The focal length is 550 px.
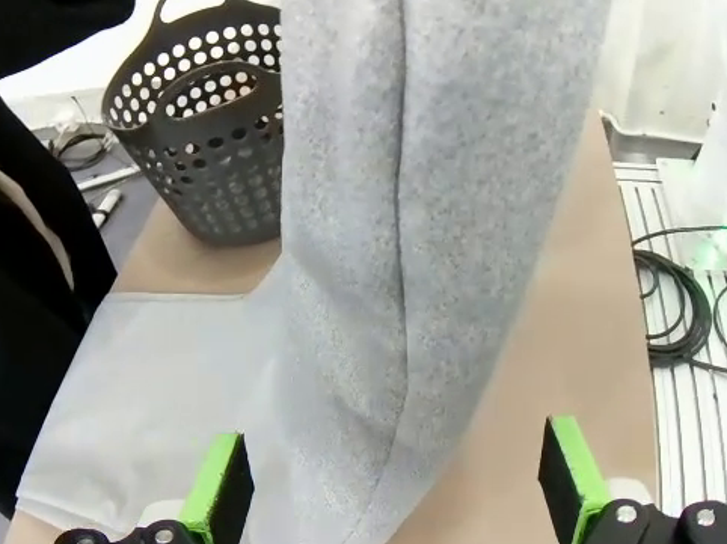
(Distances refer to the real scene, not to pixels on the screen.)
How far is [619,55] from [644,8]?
0.20m

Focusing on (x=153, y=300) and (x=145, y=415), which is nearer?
(x=145, y=415)

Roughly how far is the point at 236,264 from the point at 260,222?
0.06 m

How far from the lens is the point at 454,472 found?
431mm

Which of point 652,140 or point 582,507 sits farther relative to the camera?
point 652,140

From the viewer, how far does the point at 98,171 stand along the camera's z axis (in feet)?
6.94

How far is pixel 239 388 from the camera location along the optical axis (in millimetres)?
503

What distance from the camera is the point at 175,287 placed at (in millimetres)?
590

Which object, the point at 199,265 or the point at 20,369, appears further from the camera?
the point at 199,265

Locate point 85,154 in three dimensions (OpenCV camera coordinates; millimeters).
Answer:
(-1260, -532, 2214)

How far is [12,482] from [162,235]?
377 mm

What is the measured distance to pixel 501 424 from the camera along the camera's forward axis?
0.45 m

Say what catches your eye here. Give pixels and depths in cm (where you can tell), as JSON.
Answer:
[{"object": "basket", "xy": [199, 133], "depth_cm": 45.3}, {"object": "pants", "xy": [450, 161]}]

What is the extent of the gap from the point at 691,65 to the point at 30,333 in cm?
202.1

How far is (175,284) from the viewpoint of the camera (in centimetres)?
59.4

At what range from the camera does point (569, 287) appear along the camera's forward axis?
1.740 ft

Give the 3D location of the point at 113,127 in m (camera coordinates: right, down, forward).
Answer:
(-0.240, -0.139, 0.475)

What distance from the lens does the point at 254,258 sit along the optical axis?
603mm
